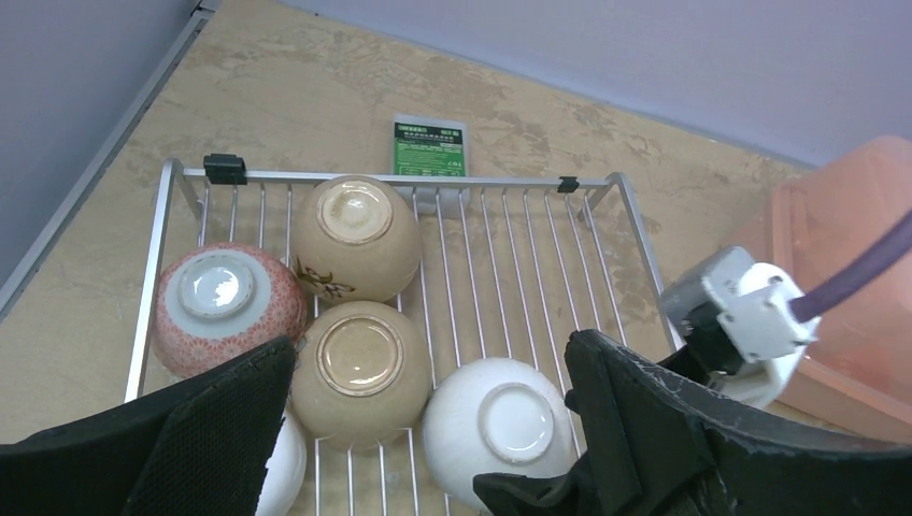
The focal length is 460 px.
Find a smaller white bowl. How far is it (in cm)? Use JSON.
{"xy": [498, 427], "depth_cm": 31.3}
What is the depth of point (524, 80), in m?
0.636
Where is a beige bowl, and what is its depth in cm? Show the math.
Position in the image: (356, 237)
Edges: (291, 239), (419, 239)
Apparent span = 419 − 291 = 128 px
True span ≈ 10.3 cm
Distance = focal length × true span ÷ apparent span = 460 × 10.3 ÷ 128 = 37.0 cm
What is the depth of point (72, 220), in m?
0.436
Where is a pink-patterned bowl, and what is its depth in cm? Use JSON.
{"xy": [229, 301], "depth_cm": 32.0}
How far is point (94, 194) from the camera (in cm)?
43.4
